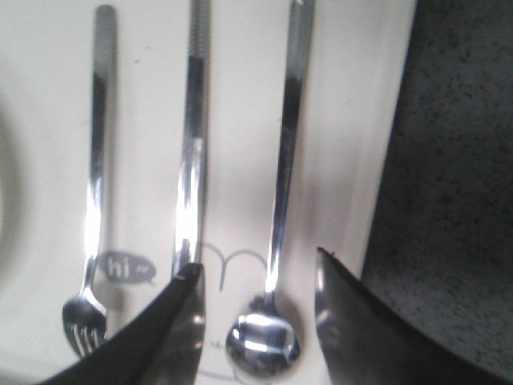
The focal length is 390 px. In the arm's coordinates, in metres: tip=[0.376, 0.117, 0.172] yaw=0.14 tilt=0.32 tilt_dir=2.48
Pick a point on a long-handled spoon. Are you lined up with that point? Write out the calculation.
Long-handled spoon: at (262, 344)
Going straight down, the gripper lands at: (295, 233)
Error right in the image: about -0.014 m
Error up in the image: about -0.050 m
Image right, in the arm's axes = (cos(yaw), sin(yaw)) = (cos(0.14), sin(0.14)) = (0.990, 0.140)
Image up, in the arm's axes = (-sin(yaw), cos(yaw)) = (-0.140, 0.990)
Move = error right * image right + error up * image up = -0.014 * (0.990, 0.140) + (-0.050) * (-0.140, 0.990) = (-0.007, -0.051) m
New position = tip + move = (0.376, 0.117) + (-0.007, -0.051) = (0.369, 0.066) m
Distance to move = sqrt((-0.007)^2 + (-0.051)^2) = 0.051 m
Lined up (within 0.02 m)? 0.051 >= 0.02, so no
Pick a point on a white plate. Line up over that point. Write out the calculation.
White plate: at (361, 35)
Going straight down, the gripper lands at: (295, 233)
Error right in the image: about 0.028 m
Error up in the image: about 0.084 m
Image right, in the arm's axes = (cos(yaw), sin(yaw)) = (cos(0.14), sin(0.14)) = (0.990, 0.140)
Image up, in the arm's axes = (-sin(yaw), cos(yaw)) = (-0.140, 0.990)
Move = error right * image right + error up * image up = 0.028 * (0.990, 0.140) + 0.084 * (-0.140, 0.990) = (0.016, 0.087) m
New position = tip + move = (0.376, 0.117) + (0.016, 0.087) = (0.392, 0.204) m
Distance to move = sqrt(0.016^2 + 0.087^2) = 0.088 m
Already lined up (within 0.02 m)? 0.088 >= 0.02, so no
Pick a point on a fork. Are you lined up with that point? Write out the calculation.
Fork: at (84, 316)
Going straight down, the gripper lands at: (295, 233)
Error right in the image: about -0.098 m
Error up in the image: about -0.039 m
Image right, in the arm's axes = (cos(yaw), sin(yaw)) = (cos(0.14), sin(0.14)) = (0.990, 0.140)
Image up, in the arm's axes = (-sin(yaw), cos(yaw)) = (-0.140, 0.990)
Move = error right * image right + error up * image up = -0.098 * (0.990, 0.140) + (-0.039) * (-0.140, 0.990) = (-0.092, -0.052) m
New position = tip + move = (0.376, 0.117) + (-0.092, -0.052) = (0.284, 0.065) m
Distance to move = sqrt((-0.092)^2 + (-0.052)^2) = 0.106 m
Lined up (within 0.02 m)? 0.106 >= 0.02, so no
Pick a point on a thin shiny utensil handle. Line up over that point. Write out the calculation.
Thin shiny utensil handle: at (104, 48)
Going straight down, the gripper lands at: (295, 233)
Error right in the image: about -0.086 m
Error up in the image: about 0.086 m
Image right, in the arm's axes = (cos(yaw), sin(yaw)) = (cos(0.14), sin(0.14)) = (0.990, 0.140)
Image up, in the arm's axes = (-sin(yaw), cos(yaw)) = (-0.140, 0.990)
Move = error right * image right + error up * image up = -0.086 * (0.990, 0.140) + 0.086 * (-0.140, 0.990) = (-0.097, 0.073) m
New position = tip + move = (0.376, 0.117) + (-0.097, 0.073) = (0.279, 0.190) m
Distance to move = sqrt((-0.097)^2 + 0.073^2) = 0.121 m
Already lined up (within 0.02 m)? 0.121 >= 0.02, so no
